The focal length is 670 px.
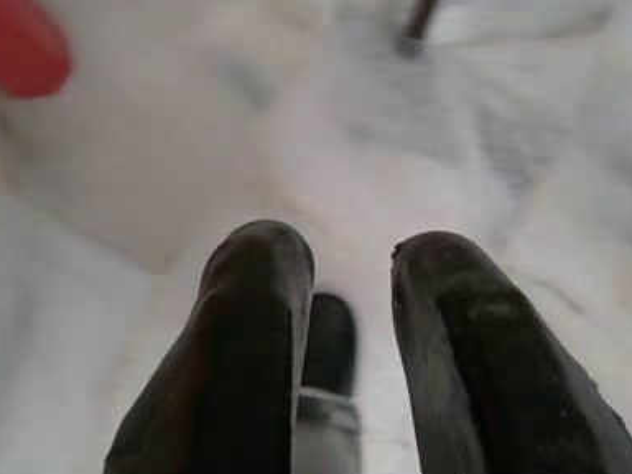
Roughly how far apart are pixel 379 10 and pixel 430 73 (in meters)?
0.079

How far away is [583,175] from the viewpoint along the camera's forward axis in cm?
65.3

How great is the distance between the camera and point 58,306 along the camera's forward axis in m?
0.627

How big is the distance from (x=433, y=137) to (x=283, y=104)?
0.149 m

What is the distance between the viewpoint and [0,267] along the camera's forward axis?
2.057 ft

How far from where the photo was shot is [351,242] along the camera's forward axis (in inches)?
25.23

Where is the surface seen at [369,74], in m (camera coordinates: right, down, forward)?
(0.051, -0.158, 0.645)

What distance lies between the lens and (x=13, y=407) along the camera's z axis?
0.623m

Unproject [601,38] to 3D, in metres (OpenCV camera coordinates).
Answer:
(0.285, -0.199, 0.656)

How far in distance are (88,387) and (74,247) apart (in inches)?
5.17

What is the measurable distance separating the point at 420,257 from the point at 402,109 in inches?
22.62

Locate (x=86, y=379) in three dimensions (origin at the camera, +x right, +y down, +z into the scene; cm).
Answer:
(-21.6, 13.3, 62.6)

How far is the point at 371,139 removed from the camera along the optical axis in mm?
643

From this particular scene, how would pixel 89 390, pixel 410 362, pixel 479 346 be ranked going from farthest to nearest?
pixel 89 390, pixel 410 362, pixel 479 346

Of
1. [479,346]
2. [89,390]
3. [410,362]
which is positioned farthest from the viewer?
[89,390]

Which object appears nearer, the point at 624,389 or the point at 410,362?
the point at 410,362

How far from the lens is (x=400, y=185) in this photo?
64.4cm

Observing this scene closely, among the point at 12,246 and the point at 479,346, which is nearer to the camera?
the point at 479,346

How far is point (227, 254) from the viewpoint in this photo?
0.286 feet

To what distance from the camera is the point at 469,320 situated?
0.069m

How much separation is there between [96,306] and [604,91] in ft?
1.766

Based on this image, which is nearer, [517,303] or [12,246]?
[517,303]

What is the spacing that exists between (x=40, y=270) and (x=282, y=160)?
251 mm
